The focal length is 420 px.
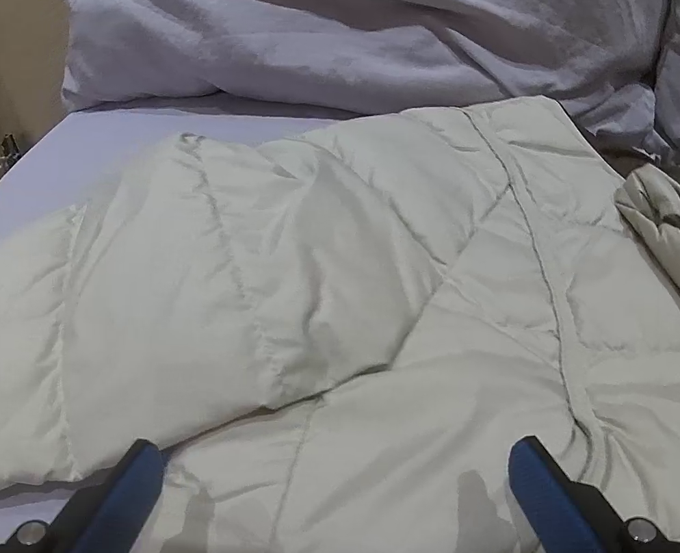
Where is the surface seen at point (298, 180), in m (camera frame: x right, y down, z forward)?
(-0.020, -0.048, 0.204)

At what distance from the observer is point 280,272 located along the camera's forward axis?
0.163 meters

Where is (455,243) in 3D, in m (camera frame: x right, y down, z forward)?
(0.059, -0.018, 0.210)

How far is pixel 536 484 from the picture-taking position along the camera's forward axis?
0.088 meters

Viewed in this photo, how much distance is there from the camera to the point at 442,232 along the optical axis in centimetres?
21.3

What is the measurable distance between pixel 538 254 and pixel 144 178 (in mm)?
218

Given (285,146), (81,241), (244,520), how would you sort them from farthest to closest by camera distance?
(285,146) → (81,241) → (244,520)

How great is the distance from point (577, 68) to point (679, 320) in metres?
0.243

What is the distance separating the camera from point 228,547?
107 mm

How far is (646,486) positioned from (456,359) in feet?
0.297

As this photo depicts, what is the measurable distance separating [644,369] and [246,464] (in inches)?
6.83

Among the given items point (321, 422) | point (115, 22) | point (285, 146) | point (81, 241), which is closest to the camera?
point (321, 422)

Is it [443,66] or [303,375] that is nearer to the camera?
[303,375]

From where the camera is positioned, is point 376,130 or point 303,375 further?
point 376,130

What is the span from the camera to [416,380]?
0.483 feet

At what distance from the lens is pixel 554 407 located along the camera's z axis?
5.49 inches

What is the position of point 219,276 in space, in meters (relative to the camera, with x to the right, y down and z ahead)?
(-0.047, 0.000, 0.161)

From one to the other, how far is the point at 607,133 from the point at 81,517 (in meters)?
0.448

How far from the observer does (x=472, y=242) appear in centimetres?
21.3

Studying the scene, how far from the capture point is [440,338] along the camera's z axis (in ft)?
0.536

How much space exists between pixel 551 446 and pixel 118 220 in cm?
21.9

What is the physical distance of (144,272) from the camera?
6.61 inches

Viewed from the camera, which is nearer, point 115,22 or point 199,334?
point 199,334
